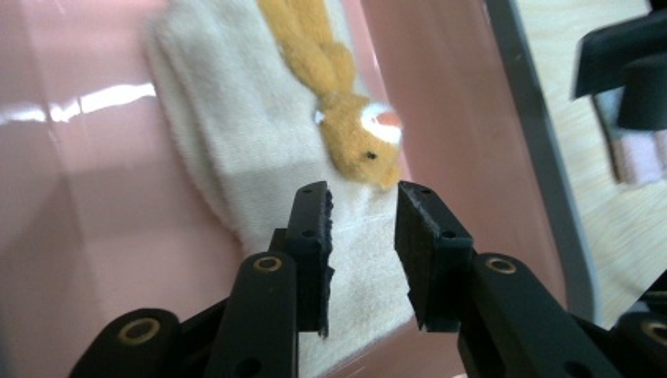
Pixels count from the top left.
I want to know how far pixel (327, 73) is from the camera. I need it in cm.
15 centimetres.
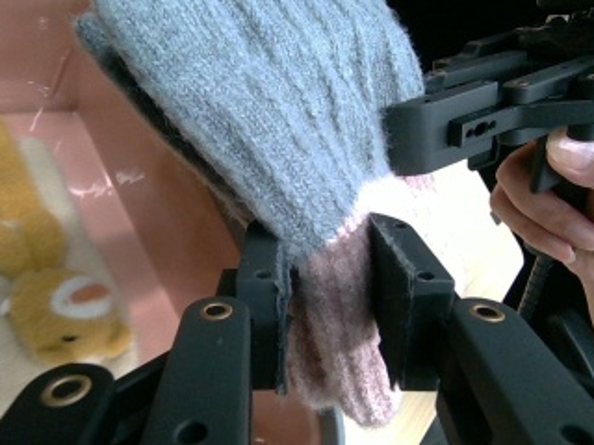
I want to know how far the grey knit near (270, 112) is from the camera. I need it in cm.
9 centimetres.
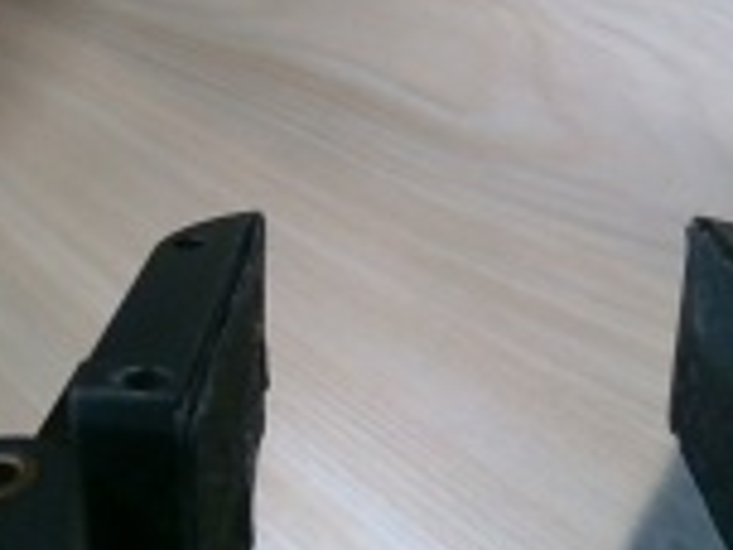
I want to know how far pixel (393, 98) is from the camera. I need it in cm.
26 centimetres.
